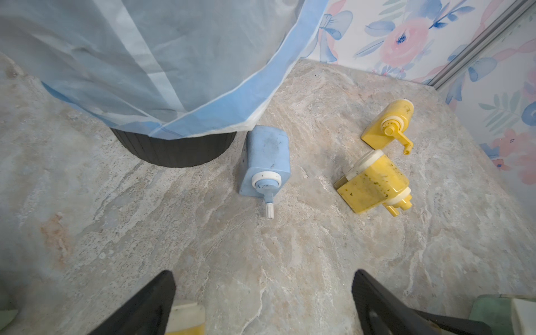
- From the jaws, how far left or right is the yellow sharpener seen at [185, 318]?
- left by 2.1 inches
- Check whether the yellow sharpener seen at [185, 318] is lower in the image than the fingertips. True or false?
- true
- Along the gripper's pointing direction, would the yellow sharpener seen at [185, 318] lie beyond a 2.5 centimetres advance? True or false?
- false
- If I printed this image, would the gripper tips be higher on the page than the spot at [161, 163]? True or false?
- false
